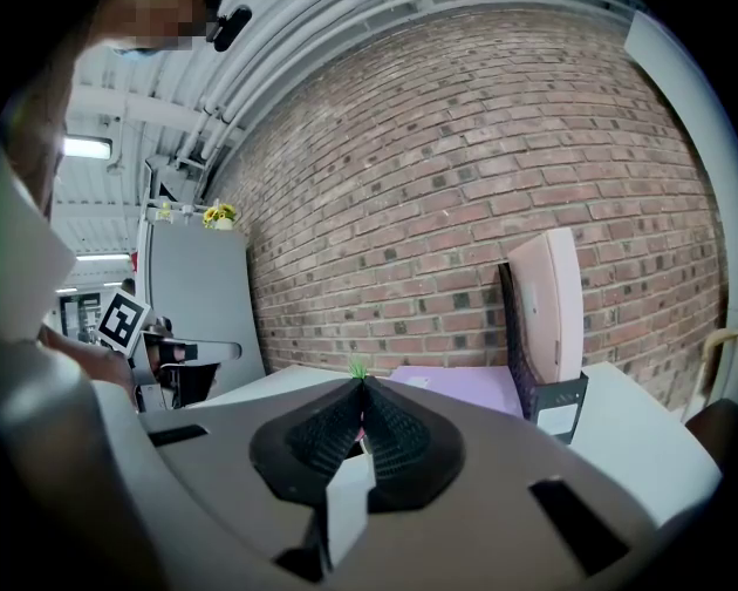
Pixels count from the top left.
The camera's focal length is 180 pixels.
[request] Is it the surface at (232, 323) or the surface at (516, 375) that's closer to the camera?
[reply] the surface at (516, 375)
[request] What's the depth to the surface at (476, 250)?
[reply] roughly 42.9 centimetres
[request] Let me know the depth of the surface at (507, 246).
[reply] roughly 38.9 centimetres
